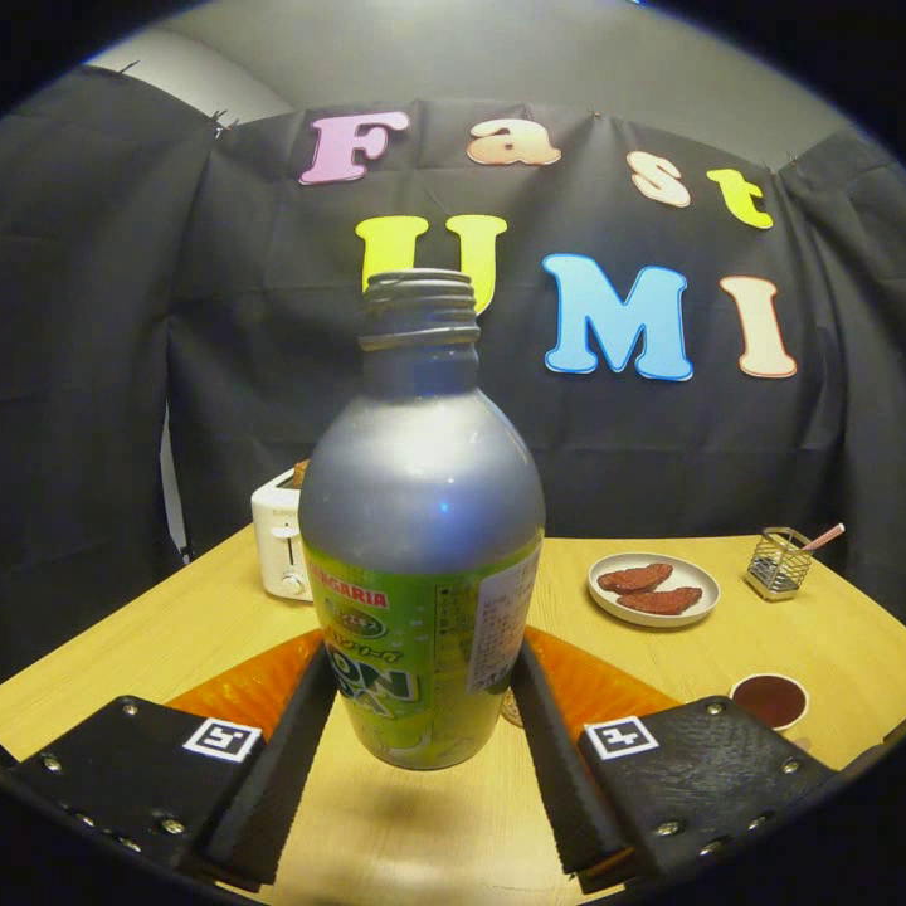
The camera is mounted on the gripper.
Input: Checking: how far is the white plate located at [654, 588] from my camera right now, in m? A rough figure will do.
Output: ~0.48 m
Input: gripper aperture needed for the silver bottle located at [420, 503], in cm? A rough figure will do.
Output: ~6 cm
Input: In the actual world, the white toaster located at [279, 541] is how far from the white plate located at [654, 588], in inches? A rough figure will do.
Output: ~19 in
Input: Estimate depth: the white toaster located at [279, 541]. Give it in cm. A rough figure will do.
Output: ~44 cm
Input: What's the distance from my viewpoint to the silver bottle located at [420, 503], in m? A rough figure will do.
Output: ~0.08 m
